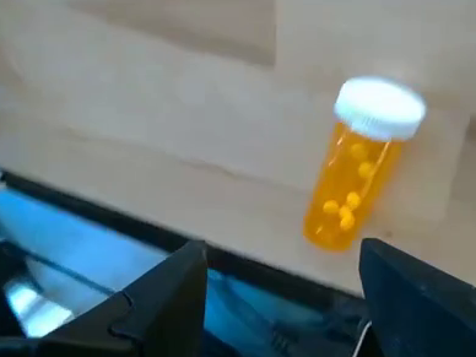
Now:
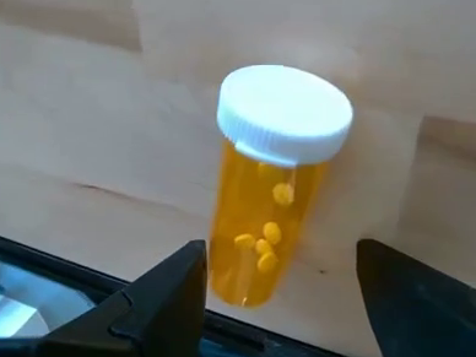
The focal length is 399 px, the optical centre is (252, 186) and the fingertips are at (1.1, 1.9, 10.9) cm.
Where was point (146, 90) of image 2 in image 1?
[274, 95]
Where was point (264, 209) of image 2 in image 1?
[349, 181]
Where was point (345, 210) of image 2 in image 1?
[410, 184]
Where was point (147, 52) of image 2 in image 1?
[279, 67]
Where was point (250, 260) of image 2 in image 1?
[335, 220]
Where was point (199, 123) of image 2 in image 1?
[310, 121]
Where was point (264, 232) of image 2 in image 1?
[347, 199]
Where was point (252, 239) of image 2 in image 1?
[336, 206]
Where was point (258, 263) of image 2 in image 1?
[340, 223]
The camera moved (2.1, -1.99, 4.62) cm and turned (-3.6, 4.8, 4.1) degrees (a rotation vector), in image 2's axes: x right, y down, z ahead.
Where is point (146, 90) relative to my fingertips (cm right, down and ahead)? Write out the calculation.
Match in image 1: (274, 95)
Lens distortion: small
With the camera's turn undone = (274, 95) rotated by (3.6, -4.8, -4.1) degrees = (233, 68)
Parallax in x = 233 - 146 = 87 px
Pixels from centre = 233 - 252 = -19 px
Depth = (focal length * move right - pixels from centre * move ahead) / parallax = (399 * 2.1 - (-19) * 4.62) / 87 = (837.9 - (-87.78)) / 87 = 925.68 / 87 = 10.6 cm
Right of the camera = (x - centre x) * depth / focal length = (146 - 252) * 10.6 / 399 = -2.8 cm
Down from the camera = (y - centre y) * depth / focal length = (90 - 186) * 10.6 / 399 = -2.6 cm
Offset = (right, down, depth) - fingertips = (-2.8, -2.6, 10.6) - (1.1, 1.9, 10.9) = (-3.9, -4.5, -0.3) cm
If I closed now, would that point be between the fingertips? no
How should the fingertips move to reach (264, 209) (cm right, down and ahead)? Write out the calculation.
Match in image 1: (349, 181)
Lens distortion: small
With the camera's turn undone = (349, 181) rotated by (3.6, -4.8, -4.1) degrees = (313, 151)
Parallax in y = 151 - 209 = -58 px
Pixels from centre = 151 - 186 = -35 px
Depth = (focal length * move down - pixels from centre * move ahead) / parallax = (399 * (-1.99) - (-35) * 4.62) / (-58) = (-794.01 - (-161.7)) / (-58) = -632.31 / (-58) = 10.9 cm
Right of the camera = (x - centre x) * depth / focal length = (264 - 252) * 10.9 / 399 = 0.3 cm
Down from the camera = (y - centre y) * depth / focal length = (209 - 186) * 10.9 / 399 = 0.6 cm
Offset = (right, down, depth) - fingertips = (0.3, 0.6, 10.9) - (1.1, 1.9, 10.9) = (-0.8, -1.3, 0.0) cm
If I closed now, would that point be between the fingertips? maybe
